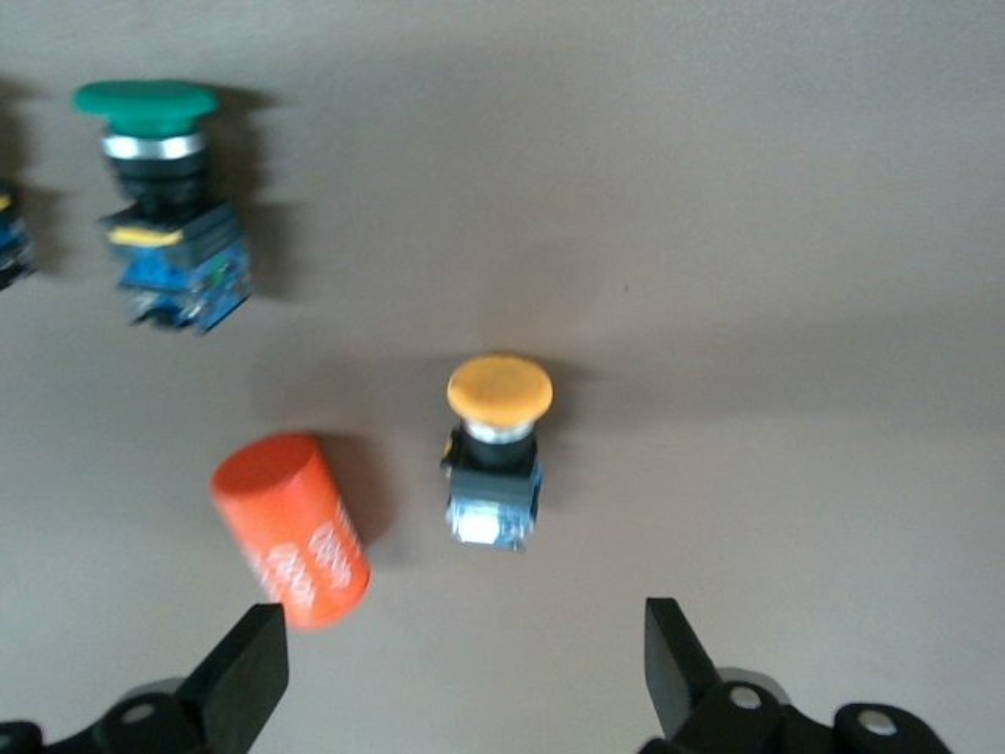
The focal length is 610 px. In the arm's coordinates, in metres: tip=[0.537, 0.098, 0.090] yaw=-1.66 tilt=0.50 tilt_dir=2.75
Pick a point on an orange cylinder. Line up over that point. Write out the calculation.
Orange cylinder: at (277, 498)
Spot straight below the gripper: (510, 444)
Offset right in the image ≈ -0.096 m
Offset up in the image ≈ -0.031 m
Image right, in the arm's axes = (cos(yaw), sin(yaw)) = (cos(-1.66), sin(-1.66)) = (-0.089, -0.996)
Image up, in the arm's axes = (-sin(yaw), cos(yaw)) = (0.996, -0.089)
Move = offset right * image right + offset up * image up = -0.096 * (-0.089, -0.996) + (-0.031) * (0.996, -0.089) = (-0.022, 0.098) m
Goal = tip + move = (0.537, 0.098) + (-0.022, 0.098) = (0.515, 0.196) m
Length of the move = sqrt((-0.022)^2 + 0.098^2) = 0.100 m
Lined up before moving (within 0.02 m)? 0.100 >= 0.02, so no
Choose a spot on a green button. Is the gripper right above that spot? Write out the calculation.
Green button: at (142, 109)
Spot straight below the gripper: (510, 444)
Offset right in the image ≈ -0.109 m
Offset up in the image ≈ 0.116 m
Image right, in the arm's axes = (cos(yaw), sin(yaw)) = (cos(-1.66), sin(-1.66)) = (-0.089, -0.996)
Image up, in the arm's axes = (-sin(yaw), cos(yaw)) = (0.996, -0.089)
Move = offset right * image right + offset up * image up = -0.109 * (-0.089, -0.996) + 0.116 * (0.996, -0.089) = (0.125, 0.098) m
Goal = tip + move = (0.537, 0.098) + (0.125, 0.098) = (0.662, 0.196) m
Length of the move = sqrt(0.125^2 + 0.098^2) = 0.159 m
Lined up (within 0.02 m)? 0.159 >= 0.02, so no
